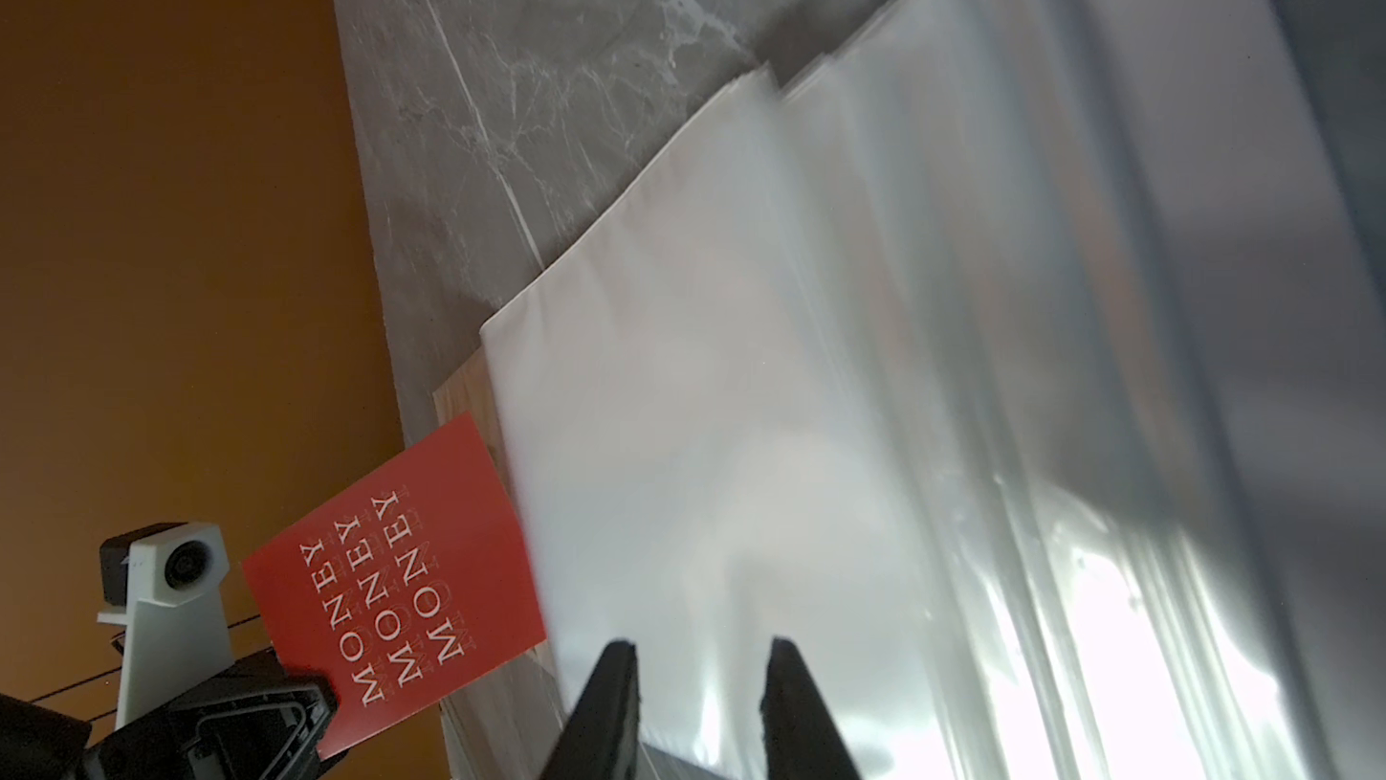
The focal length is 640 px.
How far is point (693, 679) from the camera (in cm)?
17.9
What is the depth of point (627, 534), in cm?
19.7
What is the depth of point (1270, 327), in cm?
7.8
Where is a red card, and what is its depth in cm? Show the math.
Position in the image: (394, 590)
Edge pixels: (345, 490), (451, 691)
Apparent span = √((451 - 345)² + (691 - 490)²) = 227 px
Real span ≈ 9.2 cm
Depth = focal length × real span / apparent span = 640 × 9.2 / 227 = 25.9 cm
